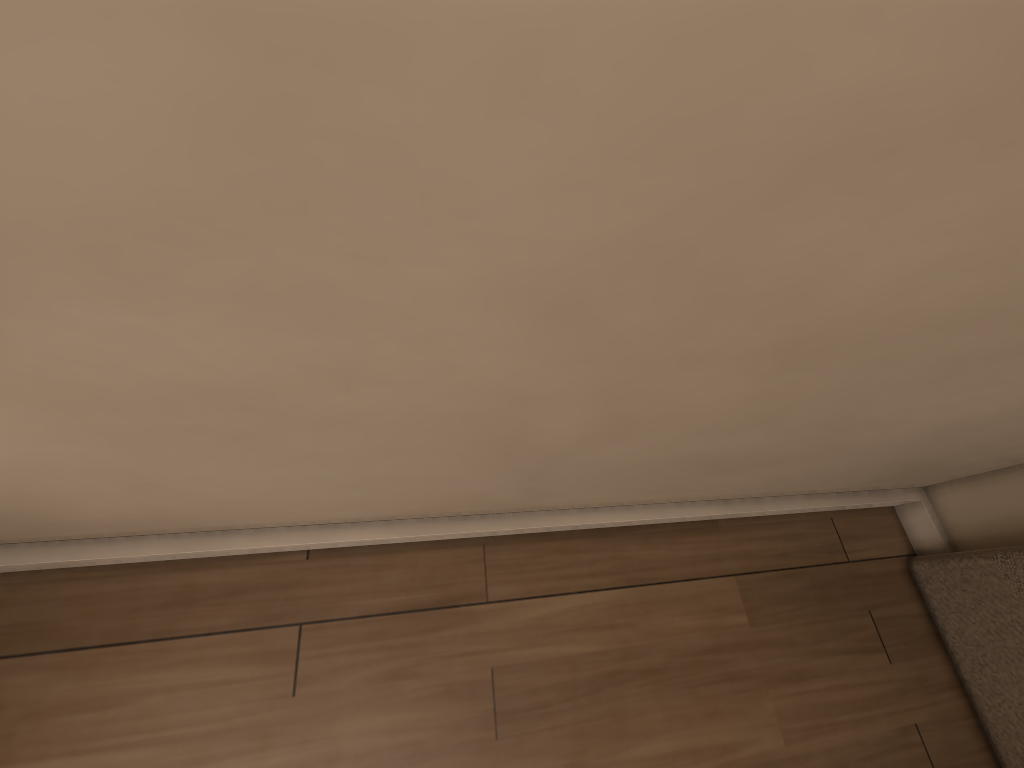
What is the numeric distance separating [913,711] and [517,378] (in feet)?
5.076

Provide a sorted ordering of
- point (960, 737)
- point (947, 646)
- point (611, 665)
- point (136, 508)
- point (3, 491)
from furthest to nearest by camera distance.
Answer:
point (947, 646) > point (960, 737) > point (611, 665) > point (136, 508) > point (3, 491)

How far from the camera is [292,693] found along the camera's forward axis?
0.875 m

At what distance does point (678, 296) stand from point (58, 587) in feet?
4.122

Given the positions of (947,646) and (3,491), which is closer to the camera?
(3,491)

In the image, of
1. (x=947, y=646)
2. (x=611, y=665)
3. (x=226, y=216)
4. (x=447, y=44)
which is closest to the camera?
(x=447, y=44)

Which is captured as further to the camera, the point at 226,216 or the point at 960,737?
the point at 960,737

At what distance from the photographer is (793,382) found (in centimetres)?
48.4

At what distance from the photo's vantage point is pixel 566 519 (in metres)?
1.072

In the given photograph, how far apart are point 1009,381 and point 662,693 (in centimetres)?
91.7

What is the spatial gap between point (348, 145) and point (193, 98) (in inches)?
2.20

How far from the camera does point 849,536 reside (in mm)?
1341

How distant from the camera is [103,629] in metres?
0.854

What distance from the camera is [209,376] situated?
13.75 inches

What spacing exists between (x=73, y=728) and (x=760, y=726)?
1.427 metres

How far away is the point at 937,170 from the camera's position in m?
0.234

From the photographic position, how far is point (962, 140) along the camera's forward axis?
0.218 meters

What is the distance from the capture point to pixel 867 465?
966 millimetres

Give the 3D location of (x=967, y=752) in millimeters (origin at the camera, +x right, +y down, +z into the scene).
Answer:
(1181, 955, 1126)

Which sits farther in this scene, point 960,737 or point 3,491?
point 960,737

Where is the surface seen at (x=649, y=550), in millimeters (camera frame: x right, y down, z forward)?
(372, 451, 1177)

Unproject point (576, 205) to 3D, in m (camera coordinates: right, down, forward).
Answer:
(0.034, -0.095, 0.231)

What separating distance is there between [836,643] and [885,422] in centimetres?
87.7
